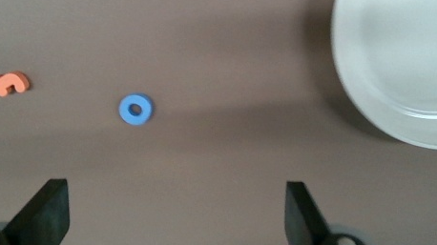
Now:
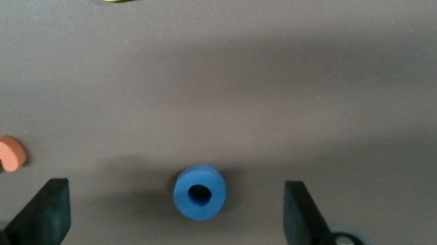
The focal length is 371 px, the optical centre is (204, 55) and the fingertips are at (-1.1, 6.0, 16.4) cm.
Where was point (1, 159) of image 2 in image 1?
[14, 85]
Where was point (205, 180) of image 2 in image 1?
[139, 101]
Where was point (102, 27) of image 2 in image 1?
[77, 6]
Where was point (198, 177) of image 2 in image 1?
[135, 99]
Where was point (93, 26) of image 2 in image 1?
[72, 6]
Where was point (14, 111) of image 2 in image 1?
[22, 55]
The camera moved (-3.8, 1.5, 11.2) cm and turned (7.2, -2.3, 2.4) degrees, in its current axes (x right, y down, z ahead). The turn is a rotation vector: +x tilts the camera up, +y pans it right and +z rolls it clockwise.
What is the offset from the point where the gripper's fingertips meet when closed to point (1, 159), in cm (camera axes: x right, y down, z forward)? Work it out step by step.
In image 1: (14, 85)
Lens distortion: small
Corrected for the turn = (14, 85) rotated by (-7.2, 2.3, -2.4) degrees = (31, 139)
Shift in x = 31 - 1 = 30 px
Pixels from centre = 31 - 204 = -173 px
Depth = (focal length * move right - pixels from centre * move ahead) / shift = (371 * (-3.8) - (-173) * 11.2) / 30 = (-1409.8 - (-1937.6)) / 30 = 527.8 / 30 = 17.6 cm
Right of the camera = (x - centre x) * depth / focal length = (1 - 204) * 17.6 / 371 = -9.6 cm
Down from the camera = (y - centre y) * depth / focal length = (159 - 55) * 17.6 / 371 = 4.9 cm
Offset = (right, down, depth) - fingertips = (-9.6, 4.9, 17.6) - (-1.1, 6.0, 16.4) = (-8.5, -1.1, 1.2) cm
Between the fingers? no
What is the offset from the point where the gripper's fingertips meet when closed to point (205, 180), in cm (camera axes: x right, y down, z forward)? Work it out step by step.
In image 1: (139, 101)
Lens distortion: small
Corrected for the turn = (139, 101) rotated by (-7.2, 2.3, -2.4) degrees = (156, 151)
Shift in x = 156 - 205 = -49 px
Pixels from centre = 156 - 204 = -48 px
Depth = (focal length * move right - pixels from centre * move ahead) / shift = (371 * (-3.8) - (-48) * 11.2) / (-49) = (-1409.8 - (-537.6)) / (-49) = -872.2 / (-49) = 17.8 cm
Right of the camera = (x - centre x) * depth / focal length = (205 - 204) * 17.8 / 371 = 0.0 cm
Down from the camera = (y - centre y) * depth / focal length = (180 - 55) * 17.8 / 371 = 6.0 cm
Offset = (right, down, depth) - fingertips = (0.0, 6.0, 17.8) - (-1.1, 6.0, 16.4) = (1.1, 0.0, 1.4) cm
Between the fingers? maybe
